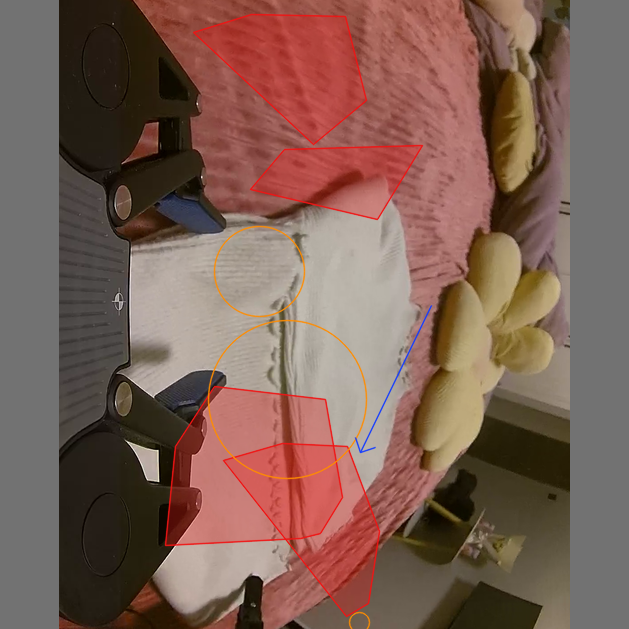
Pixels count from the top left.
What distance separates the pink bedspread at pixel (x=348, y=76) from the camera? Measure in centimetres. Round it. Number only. 25
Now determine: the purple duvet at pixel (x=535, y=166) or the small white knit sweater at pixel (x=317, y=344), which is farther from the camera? purple duvet
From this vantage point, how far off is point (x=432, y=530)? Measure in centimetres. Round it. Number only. 197
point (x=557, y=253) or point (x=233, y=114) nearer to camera point (x=233, y=114)
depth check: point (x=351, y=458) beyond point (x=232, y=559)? yes
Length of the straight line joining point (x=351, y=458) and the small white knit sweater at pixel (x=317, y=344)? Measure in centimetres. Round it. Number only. 20
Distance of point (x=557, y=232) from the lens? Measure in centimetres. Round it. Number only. 159
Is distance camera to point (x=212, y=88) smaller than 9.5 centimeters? no
